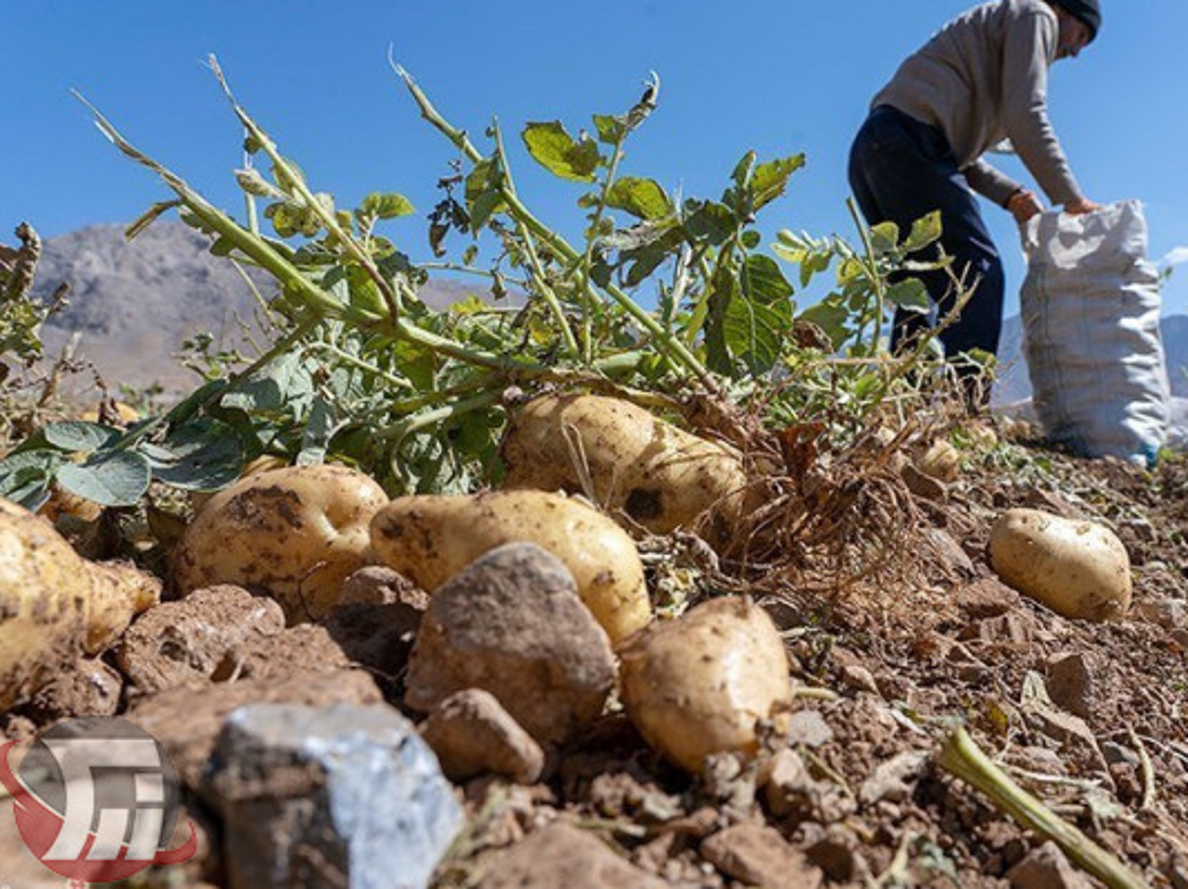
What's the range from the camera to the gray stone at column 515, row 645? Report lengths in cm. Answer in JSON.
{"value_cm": 43.9}
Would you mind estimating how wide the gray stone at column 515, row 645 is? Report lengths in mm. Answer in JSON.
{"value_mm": 70}
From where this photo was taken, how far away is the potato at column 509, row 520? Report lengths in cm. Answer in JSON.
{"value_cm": 50.6}
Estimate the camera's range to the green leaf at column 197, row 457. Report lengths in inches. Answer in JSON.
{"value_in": 25.4}
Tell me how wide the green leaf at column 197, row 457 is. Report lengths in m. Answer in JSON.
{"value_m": 0.036}
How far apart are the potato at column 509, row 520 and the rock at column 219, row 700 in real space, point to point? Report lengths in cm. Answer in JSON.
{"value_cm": 13.6}
